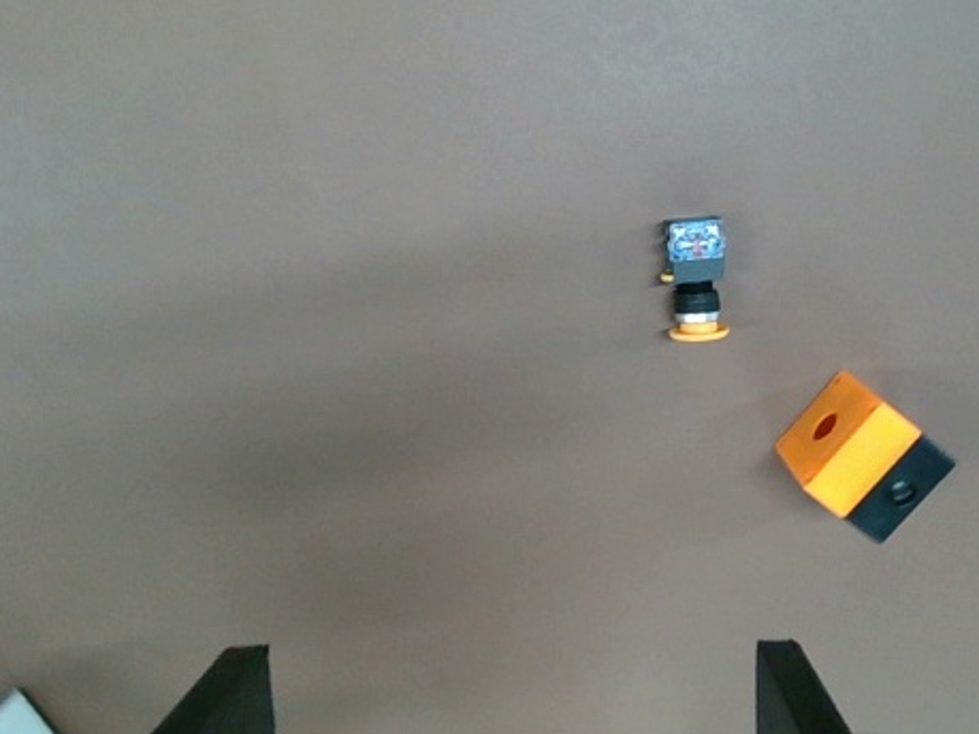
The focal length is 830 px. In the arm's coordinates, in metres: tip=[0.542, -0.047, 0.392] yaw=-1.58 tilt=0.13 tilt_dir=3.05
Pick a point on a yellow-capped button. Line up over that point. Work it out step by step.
Yellow-capped button: at (694, 280)
Where the gripper would land: (551, 302)
Gap right in the picture ≈ 0.090 m
Gap up in the picture ≈ 0.019 m
Picture right, in the arm's axes = (cos(yaw), sin(yaw)) = (cos(-1.58), sin(-1.58)) = (-0.009, -1.000)
Picture up, in the arm's axes = (-sin(yaw), cos(yaw)) = (1.000, -0.009)
Move = gap right × picture right + gap up × picture up = 0.090 × (-0.009, -1.000) + 0.019 × (1.000, -0.009) = (0.018, -0.090) m
New position = tip + move = (0.542, -0.047) + (0.018, -0.090) = (0.560, -0.137) m
Length of the move = √(0.018² + (-0.090)²) = 0.092 m
Lined up before the move (within 0.02 m)? 0.092 ≥ 0.02, so no
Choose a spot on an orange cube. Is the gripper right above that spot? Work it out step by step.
Orange cube: at (862, 453)
Where the gripper would land: (551, 302)
Gap right in the picture ≈ 0.189 m
Gap up in the picture ≈ -0.081 m
Picture right, in the arm's axes = (cos(yaw), sin(yaw)) = (cos(-1.58), sin(-1.58)) = (-0.009, -1.000)
Picture up, in the arm's axes = (-sin(yaw), cos(yaw)) = (1.000, -0.009)
Move = gap right × picture right + gap up × picture up = 0.189 × (-0.009, -1.000) + (-0.081) × (1.000, -0.009) = (-0.083, -0.188) m
New position = tip + move = (0.542, -0.047) + (-0.083, -0.188) = (0.459, -0.235) m
Length of the move = √((-0.083)² + (-0.188)²) = 0.206 m
Lined up (within 0.02 m)? 0.206 ≥ 0.02, so no
